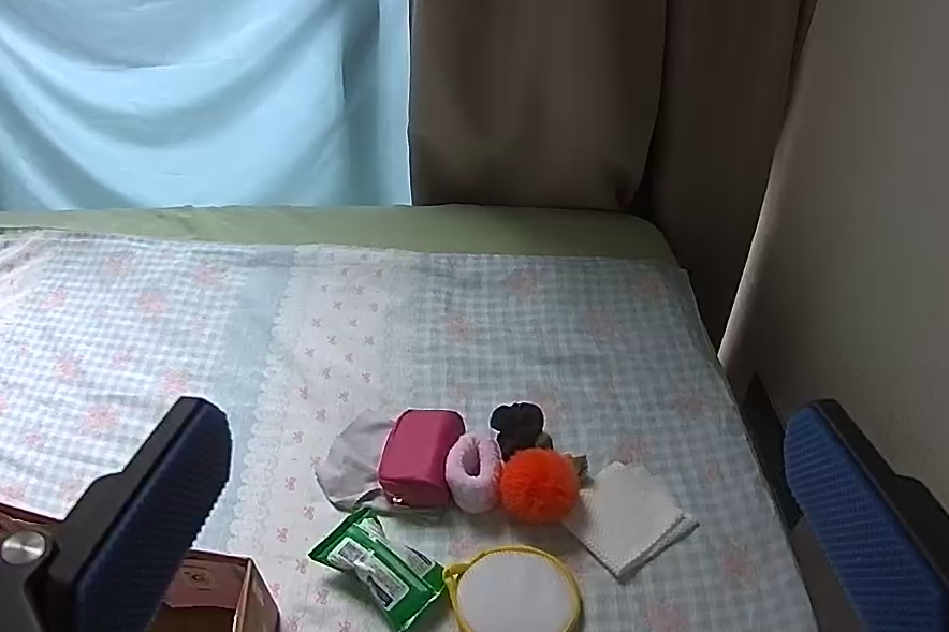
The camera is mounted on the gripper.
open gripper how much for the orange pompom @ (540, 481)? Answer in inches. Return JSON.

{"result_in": 2.8}

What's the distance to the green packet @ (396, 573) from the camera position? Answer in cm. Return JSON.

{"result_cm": 50.2}

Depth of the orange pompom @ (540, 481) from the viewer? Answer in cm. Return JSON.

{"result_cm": 56.2}

